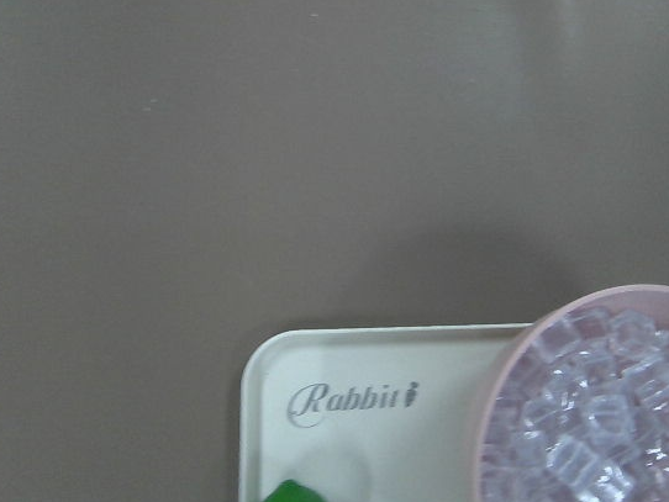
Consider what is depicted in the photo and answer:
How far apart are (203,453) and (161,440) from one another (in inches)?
1.06

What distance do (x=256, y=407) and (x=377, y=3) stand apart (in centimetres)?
29.7

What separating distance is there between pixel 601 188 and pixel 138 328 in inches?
13.54

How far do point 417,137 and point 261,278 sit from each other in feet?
0.49

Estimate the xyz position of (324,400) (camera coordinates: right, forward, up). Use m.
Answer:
(-0.007, 0.374, -0.098)

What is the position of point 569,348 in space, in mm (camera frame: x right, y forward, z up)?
(142, 343, -59)

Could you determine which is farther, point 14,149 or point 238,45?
point 238,45

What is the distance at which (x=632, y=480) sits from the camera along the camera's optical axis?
342 millimetres

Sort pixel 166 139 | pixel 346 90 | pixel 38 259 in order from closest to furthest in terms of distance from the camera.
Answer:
pixel 38 259, pixel 166 139, pixel 346 90

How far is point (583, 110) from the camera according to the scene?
0.43 m

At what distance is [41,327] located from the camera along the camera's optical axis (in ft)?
1.16

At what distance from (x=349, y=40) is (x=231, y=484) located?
1.024 feet

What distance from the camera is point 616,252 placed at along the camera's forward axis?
424mm

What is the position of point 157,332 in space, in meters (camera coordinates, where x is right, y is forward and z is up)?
(-0.112, 0.365, -0.052)

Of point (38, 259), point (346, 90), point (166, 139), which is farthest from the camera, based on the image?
point (346, 90)

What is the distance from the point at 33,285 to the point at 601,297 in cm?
33.6

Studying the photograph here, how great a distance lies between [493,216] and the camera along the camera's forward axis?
1.354ft

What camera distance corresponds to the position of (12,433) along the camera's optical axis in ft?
1.13

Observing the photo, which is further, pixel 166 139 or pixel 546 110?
pixel 546 110

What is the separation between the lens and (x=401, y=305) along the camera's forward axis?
39.3cm

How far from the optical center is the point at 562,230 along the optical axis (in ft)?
1.38

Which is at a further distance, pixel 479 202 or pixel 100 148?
pixel 479 202

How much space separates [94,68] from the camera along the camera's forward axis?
15.07 inches
